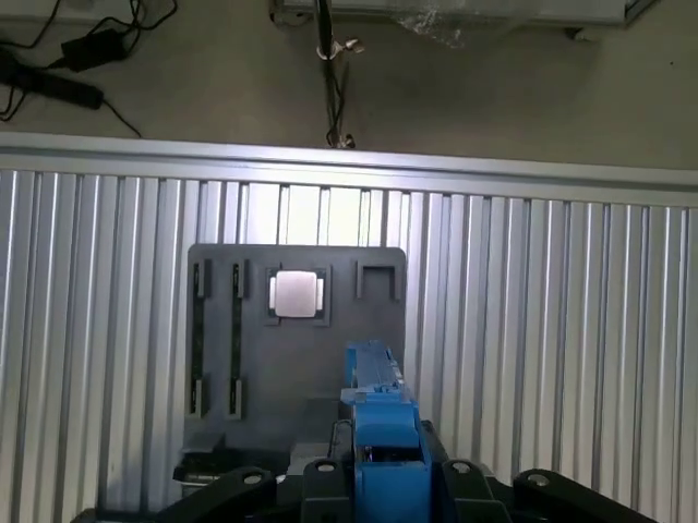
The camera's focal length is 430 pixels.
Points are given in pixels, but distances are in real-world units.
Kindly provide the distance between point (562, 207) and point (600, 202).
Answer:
40 mm.
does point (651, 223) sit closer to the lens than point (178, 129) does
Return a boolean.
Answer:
True
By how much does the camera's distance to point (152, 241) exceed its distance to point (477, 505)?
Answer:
328 mm.
